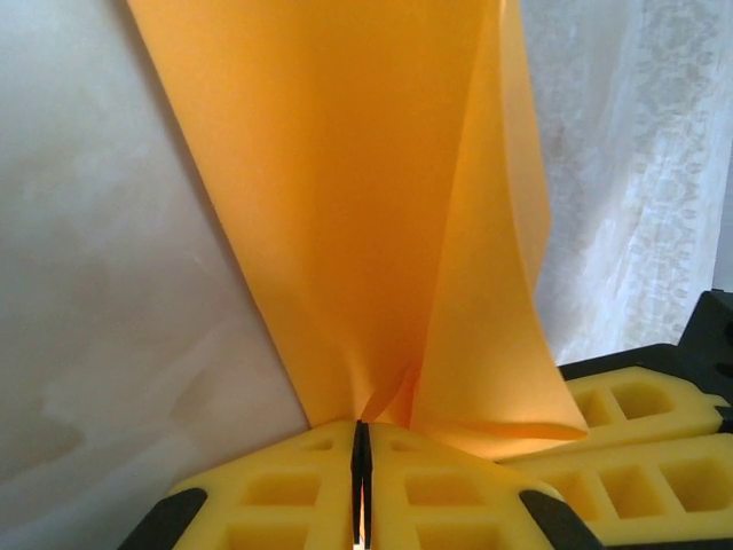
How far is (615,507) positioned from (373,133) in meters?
0.09

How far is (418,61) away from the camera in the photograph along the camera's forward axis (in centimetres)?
8.2

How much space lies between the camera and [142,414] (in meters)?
0.06

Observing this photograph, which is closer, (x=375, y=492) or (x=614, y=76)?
(x=375, y=492)

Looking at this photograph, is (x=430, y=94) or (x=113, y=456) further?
(x=430, y=94)

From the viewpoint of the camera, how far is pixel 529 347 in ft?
0.29

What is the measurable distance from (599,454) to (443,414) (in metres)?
0.03

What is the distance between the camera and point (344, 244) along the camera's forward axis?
8.4cm

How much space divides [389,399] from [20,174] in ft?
0.25

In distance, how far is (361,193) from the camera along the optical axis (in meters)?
0.08

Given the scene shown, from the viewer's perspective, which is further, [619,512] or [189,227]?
[619,512]

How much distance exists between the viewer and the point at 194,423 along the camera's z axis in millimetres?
71

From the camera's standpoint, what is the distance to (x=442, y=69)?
83mm

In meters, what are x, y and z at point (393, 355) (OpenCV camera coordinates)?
(0.007, 0.016, 0.097)

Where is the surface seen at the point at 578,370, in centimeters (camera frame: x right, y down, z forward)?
(5.5, 2.3, 11.2)

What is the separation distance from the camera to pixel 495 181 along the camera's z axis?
0.300 feet

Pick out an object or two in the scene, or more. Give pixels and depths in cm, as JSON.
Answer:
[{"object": "paper", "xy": [378, 206], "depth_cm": 8.7}]

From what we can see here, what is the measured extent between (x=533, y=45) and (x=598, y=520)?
11.7cm
